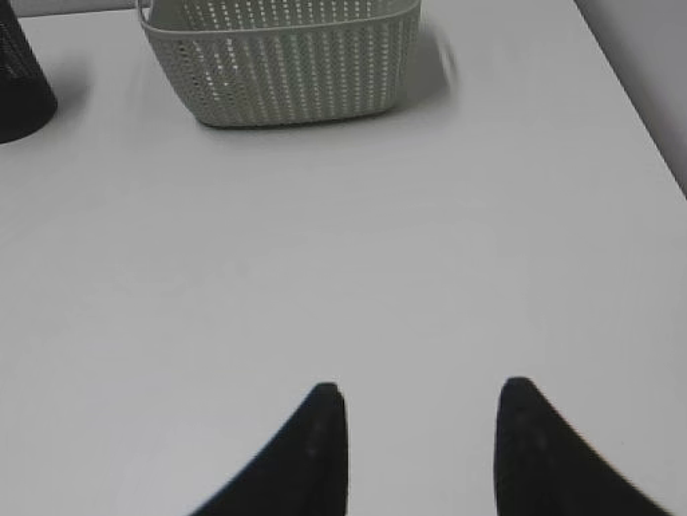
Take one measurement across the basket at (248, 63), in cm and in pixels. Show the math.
True size ≈ 18.3 cm
Opposite edges: (160, 63), (407, 63)
Size in pixels = 407 - 160 = 247 px
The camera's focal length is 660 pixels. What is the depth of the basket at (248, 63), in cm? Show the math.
Distance = focal length × true size / size in pixels = 660 × 18.3 / 247 = 48.9 cm
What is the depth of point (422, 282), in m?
0.433
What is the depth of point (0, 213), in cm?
47.2
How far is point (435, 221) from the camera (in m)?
0.470
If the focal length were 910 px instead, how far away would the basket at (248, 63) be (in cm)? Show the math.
Distance = focal length × true size / size in pixels = 910 × 18.3 / 247 = 67.4 cm
